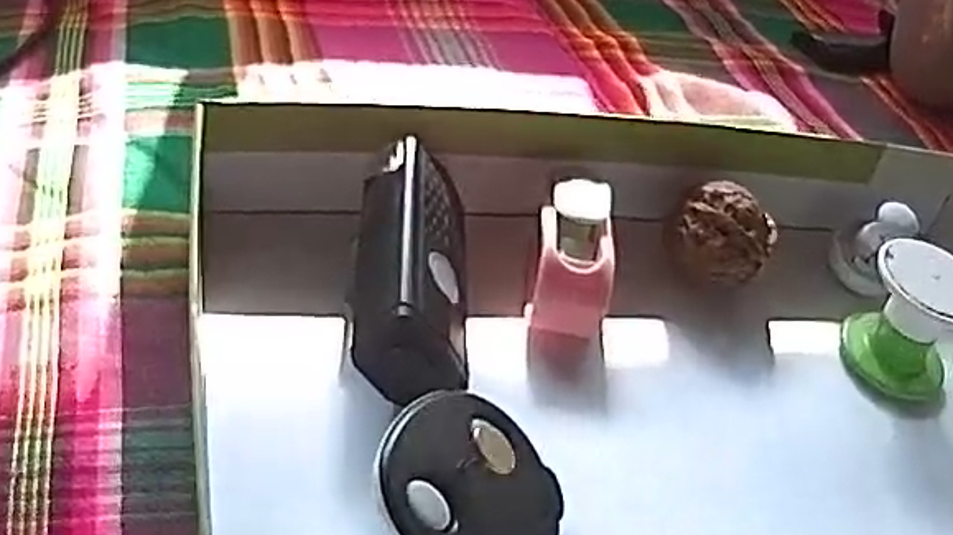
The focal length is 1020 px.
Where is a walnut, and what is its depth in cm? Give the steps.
Pixel: (726, 231)
Edges: (684, 194), (755, 276)
Apparent span = √((755 − 684)² + (276 − 194)²) = 108 px
Real span ≈ 2.9 cm
Distance = focal length × real span ÷ apparent span = 1020 × 2.9 ÷ 108 = 27.4 cm
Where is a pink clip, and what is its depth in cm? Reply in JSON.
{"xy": [573, 272], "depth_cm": 23.7}
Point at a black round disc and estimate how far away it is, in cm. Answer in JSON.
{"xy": [466, 502], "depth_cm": 18.9}
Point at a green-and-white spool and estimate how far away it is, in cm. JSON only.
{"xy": [911, 313], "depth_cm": 24.6}
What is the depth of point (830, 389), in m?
0.258
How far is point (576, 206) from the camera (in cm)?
25.1
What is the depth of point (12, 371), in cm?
21.7
